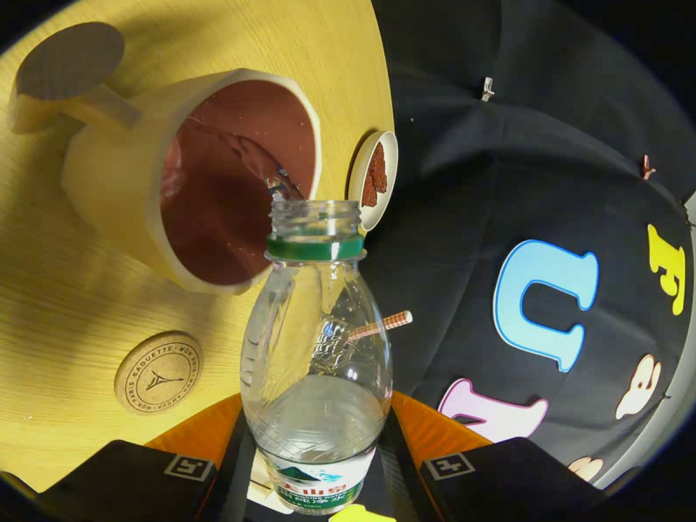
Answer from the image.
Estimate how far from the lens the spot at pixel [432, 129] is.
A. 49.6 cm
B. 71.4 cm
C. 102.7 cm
B. 71.4 cm
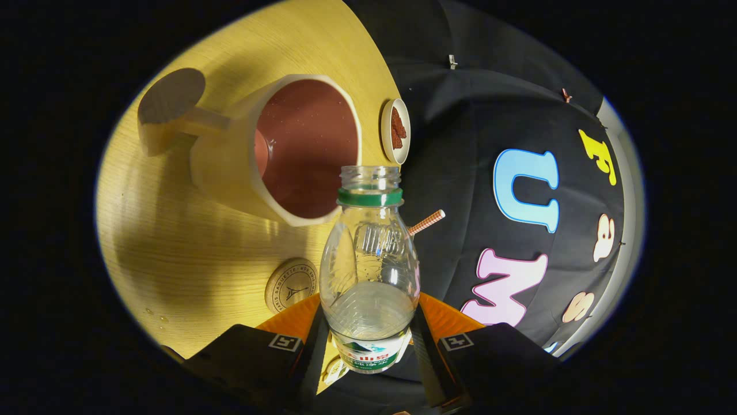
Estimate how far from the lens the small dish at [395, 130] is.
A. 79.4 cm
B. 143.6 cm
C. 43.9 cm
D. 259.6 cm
C. 43.9 cm
